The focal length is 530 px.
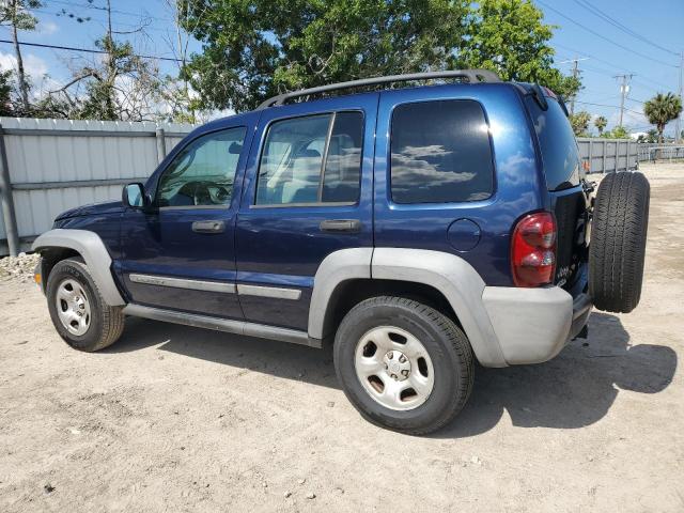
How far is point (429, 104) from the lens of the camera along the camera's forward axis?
2.86m

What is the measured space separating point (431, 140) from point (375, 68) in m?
16.9

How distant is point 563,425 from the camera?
305cm

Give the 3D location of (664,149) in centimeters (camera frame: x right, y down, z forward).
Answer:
(2463, -821, 4031)

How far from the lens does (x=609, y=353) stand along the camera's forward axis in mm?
4059

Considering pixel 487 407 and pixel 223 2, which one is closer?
pixel 487 407

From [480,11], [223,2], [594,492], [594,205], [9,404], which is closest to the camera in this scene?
[594,492]

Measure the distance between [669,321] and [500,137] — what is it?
10.7ft

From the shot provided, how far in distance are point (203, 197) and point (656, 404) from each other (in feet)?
10.6

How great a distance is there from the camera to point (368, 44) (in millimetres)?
18406

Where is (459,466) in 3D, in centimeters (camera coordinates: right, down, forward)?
(59, 107, 268)

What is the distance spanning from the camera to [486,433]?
2.99 meters

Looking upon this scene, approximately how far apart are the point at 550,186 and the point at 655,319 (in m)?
2.99

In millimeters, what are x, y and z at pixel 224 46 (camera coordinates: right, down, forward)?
(-4008, -7192, 18062)

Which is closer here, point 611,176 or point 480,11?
point 611,176

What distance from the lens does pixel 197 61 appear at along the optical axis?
59.2 ft

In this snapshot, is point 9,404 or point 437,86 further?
point 9,404

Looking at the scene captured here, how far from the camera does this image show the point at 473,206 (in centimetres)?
263

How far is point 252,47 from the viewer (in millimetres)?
18484

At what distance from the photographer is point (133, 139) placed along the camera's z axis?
9.85m

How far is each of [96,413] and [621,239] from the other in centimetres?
328

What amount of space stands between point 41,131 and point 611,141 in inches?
1105

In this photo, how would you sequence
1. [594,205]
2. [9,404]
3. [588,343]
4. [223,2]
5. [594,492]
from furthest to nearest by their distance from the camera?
1. [223,2]
2. [588,343]
3. [9,404]
4. [594,205]
5. [594,492]
